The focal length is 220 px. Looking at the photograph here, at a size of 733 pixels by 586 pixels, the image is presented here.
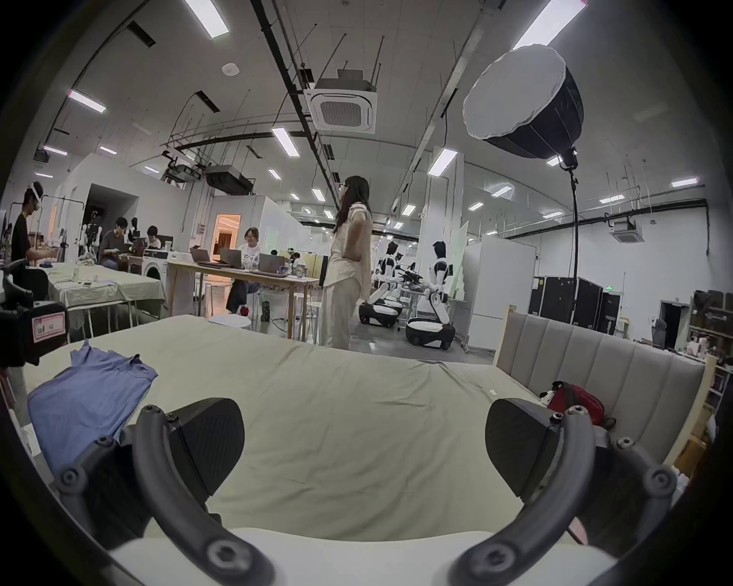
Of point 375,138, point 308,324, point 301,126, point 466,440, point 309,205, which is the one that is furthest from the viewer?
point 309,205

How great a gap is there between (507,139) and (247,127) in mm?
6159

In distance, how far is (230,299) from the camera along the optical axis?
7.896ft

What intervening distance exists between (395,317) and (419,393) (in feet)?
10.132

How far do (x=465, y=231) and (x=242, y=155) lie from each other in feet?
24.026

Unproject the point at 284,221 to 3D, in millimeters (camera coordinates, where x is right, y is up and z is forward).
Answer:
(-3000, 2628, 7326)

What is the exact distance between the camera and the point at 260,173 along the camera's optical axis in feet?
21.324

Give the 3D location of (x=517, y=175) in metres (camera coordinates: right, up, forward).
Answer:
(4.928, 3.854, 5.293)

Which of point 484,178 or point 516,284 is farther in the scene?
point 484,178

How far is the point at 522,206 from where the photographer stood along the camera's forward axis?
20.485 feet

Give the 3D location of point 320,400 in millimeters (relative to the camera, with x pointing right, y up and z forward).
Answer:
(-147, -338, 625)

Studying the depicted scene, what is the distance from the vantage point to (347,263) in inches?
57.45

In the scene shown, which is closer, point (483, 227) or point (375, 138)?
point (375, 138)

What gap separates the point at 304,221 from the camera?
8094mm

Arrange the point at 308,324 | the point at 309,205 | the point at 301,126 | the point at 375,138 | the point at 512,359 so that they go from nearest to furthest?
the point at 512,359 → the point at 308,324 → the point at 301,126 → the point at 375,138 → the point at 309,205

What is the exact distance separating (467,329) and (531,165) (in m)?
5.608

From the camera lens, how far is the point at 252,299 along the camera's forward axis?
279.6 centimetres

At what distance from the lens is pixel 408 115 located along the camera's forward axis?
4054 millimetres

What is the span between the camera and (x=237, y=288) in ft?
7.930

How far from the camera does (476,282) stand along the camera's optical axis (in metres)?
3.043

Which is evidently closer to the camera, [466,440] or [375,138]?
[466,440]

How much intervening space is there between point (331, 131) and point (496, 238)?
5509mm

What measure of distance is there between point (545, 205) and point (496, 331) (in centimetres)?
672.7
